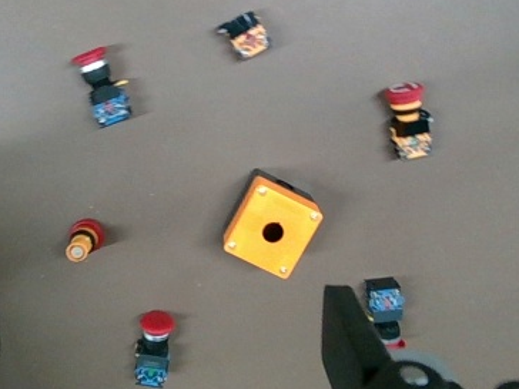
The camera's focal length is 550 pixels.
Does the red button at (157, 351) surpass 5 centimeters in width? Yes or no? no
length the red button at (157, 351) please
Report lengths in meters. Lengthwise, the red button at (157, 351) comes in at around 0.085 meters.
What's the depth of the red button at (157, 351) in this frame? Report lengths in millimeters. Seen from the camera, the red button at (157, 351) lies at a depth of 619 millimeters.
